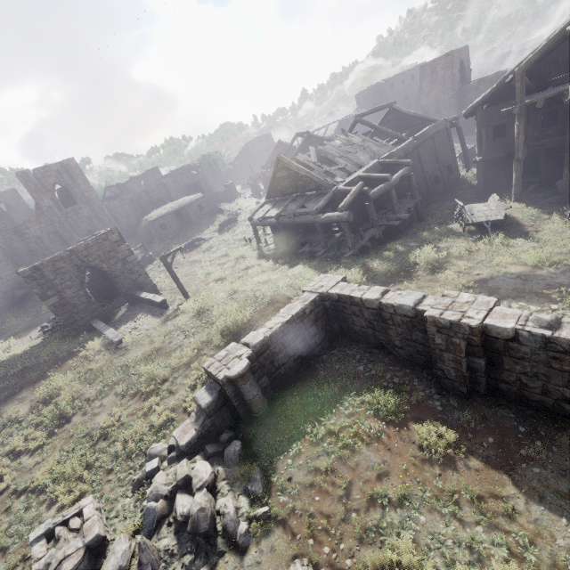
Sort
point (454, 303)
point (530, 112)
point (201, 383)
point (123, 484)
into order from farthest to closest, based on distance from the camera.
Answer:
point (530, 112) > point (201, 383) > point (123, 484) > point (454, 303)

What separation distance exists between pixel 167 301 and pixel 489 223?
67.7 feet

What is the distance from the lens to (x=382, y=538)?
5582mm

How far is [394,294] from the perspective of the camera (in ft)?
29.5

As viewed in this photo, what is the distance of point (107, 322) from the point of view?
19.4 metres

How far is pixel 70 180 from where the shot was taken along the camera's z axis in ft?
112

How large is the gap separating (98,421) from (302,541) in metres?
9.09

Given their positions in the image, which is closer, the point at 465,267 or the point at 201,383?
the point at 201,383

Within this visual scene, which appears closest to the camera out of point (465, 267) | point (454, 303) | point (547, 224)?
point (454, 303)

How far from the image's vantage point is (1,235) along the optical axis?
30.4 m

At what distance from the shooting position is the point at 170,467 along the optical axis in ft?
26.3

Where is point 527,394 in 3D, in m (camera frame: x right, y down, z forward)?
(5.88, 2.65, 6.91)

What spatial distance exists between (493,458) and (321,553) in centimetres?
425

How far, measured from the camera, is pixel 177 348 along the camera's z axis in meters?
13.5

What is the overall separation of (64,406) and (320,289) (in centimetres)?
1144

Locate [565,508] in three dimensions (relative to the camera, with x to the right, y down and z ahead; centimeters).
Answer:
(519, 415, 529)

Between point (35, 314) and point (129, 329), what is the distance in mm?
17590

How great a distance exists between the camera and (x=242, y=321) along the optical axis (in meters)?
13.8

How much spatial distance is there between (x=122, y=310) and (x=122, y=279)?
7.77 ft

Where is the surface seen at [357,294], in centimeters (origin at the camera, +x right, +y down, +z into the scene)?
(248, 32, 972)

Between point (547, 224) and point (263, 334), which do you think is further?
point (547, 224)

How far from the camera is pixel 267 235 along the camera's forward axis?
1098 inches

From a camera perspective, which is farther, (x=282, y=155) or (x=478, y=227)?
(x=282, y=155)
